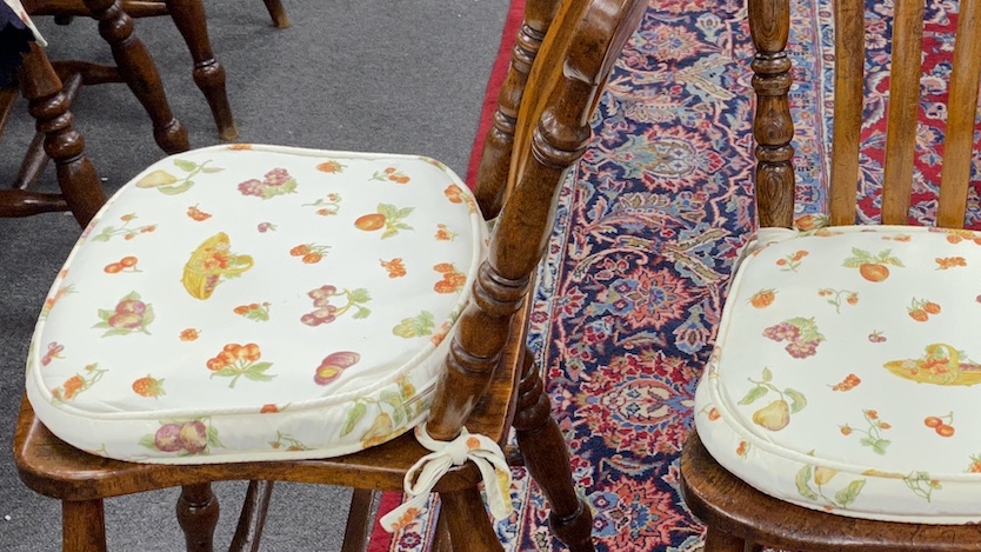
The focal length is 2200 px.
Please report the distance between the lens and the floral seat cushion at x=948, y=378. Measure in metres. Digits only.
1.68
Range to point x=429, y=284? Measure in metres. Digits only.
1.71
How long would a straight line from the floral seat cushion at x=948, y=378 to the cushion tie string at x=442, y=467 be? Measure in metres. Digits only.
0.39
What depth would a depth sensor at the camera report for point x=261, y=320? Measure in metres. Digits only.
1.67
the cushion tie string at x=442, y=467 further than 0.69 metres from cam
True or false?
true
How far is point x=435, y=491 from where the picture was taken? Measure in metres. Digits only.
1.66
